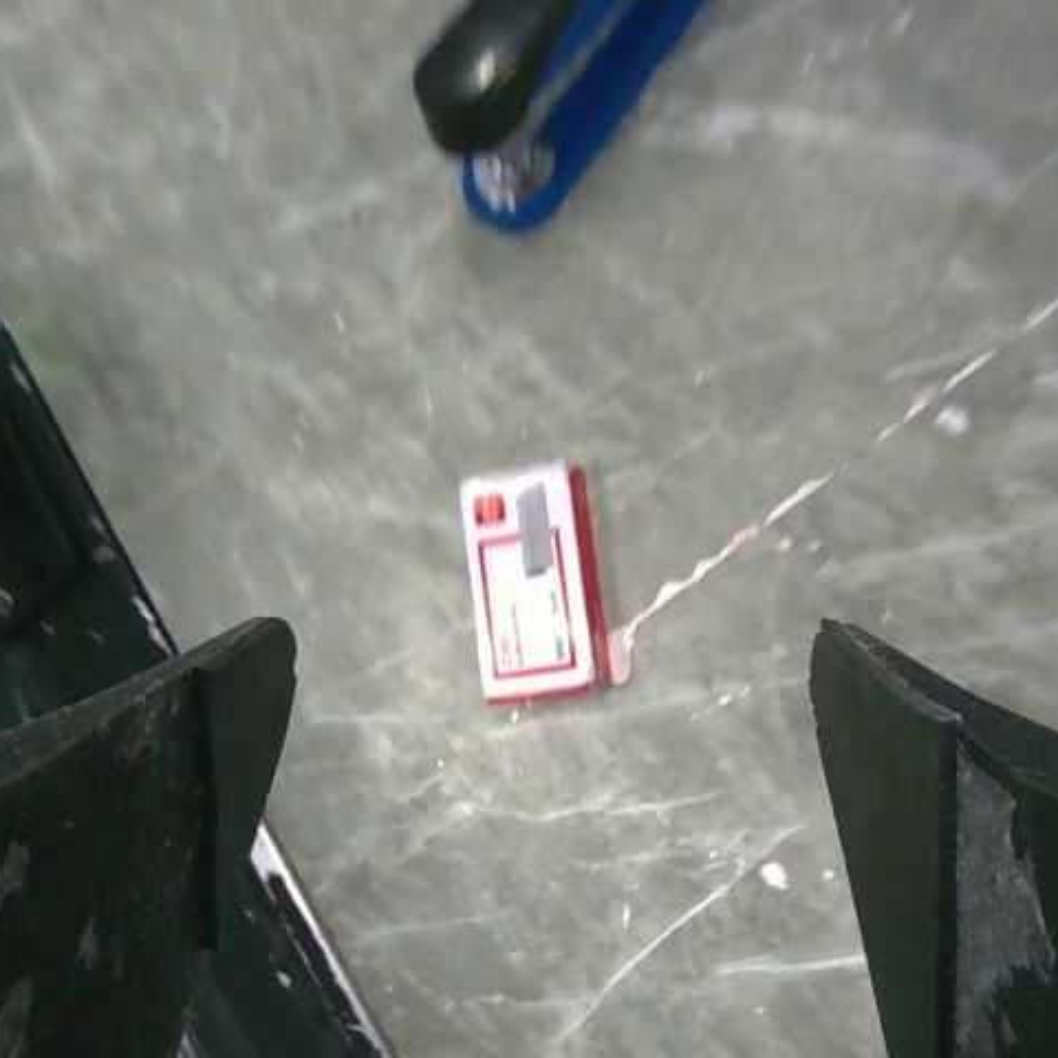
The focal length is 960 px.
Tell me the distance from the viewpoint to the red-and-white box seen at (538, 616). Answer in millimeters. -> About 291 millimeters
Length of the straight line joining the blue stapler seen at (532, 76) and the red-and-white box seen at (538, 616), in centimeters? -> About 15.8 centimeters
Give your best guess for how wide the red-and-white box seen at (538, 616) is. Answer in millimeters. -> About 39 millimeters
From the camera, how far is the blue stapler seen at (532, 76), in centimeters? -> About 27.4 centimeters
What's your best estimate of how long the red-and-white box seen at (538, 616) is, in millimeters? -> About 70 millimeters
